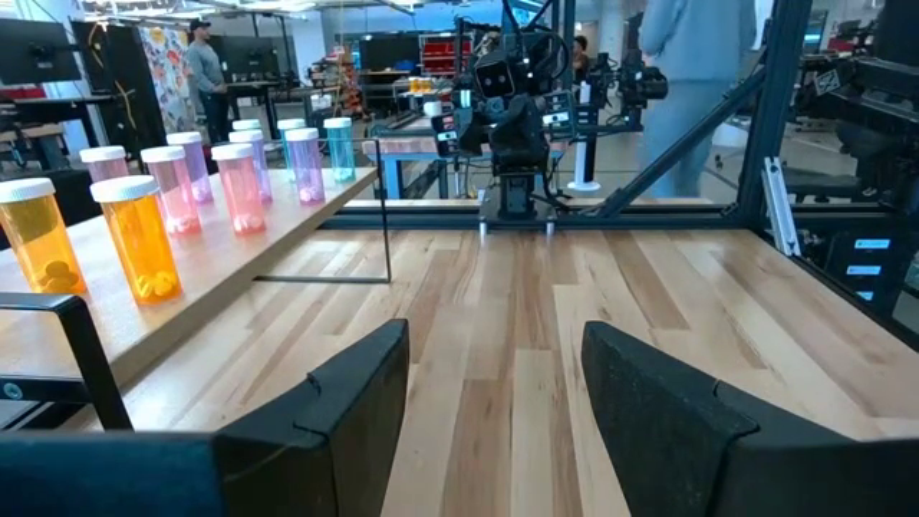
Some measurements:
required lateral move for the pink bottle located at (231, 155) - Left.
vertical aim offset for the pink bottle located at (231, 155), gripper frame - 15 millimeters up.
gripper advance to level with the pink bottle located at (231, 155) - 233 millimeters.
